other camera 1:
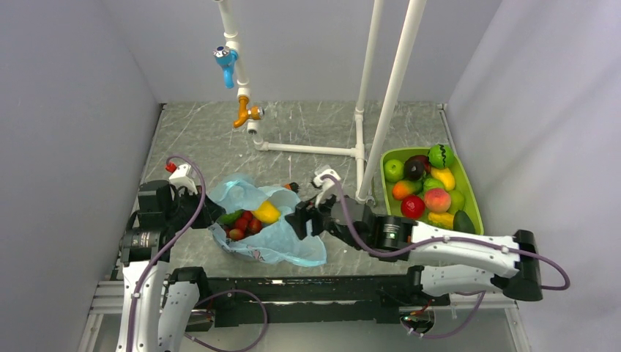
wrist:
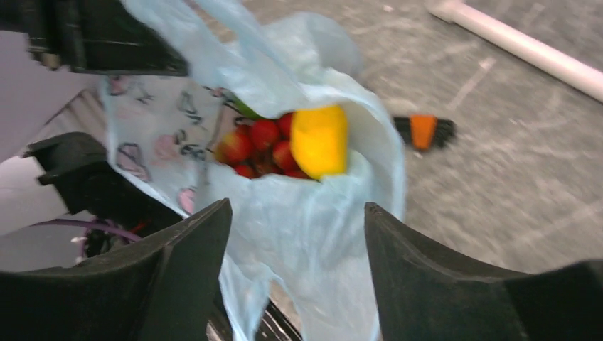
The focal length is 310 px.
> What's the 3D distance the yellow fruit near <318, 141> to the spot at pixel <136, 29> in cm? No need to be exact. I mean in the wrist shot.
about 18 cm
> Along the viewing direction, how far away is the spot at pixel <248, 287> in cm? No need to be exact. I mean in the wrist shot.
about 27 cm
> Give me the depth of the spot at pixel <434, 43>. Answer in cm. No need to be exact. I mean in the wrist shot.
about 45 cm
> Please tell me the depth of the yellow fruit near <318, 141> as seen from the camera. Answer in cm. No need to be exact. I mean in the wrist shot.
about 30 cm
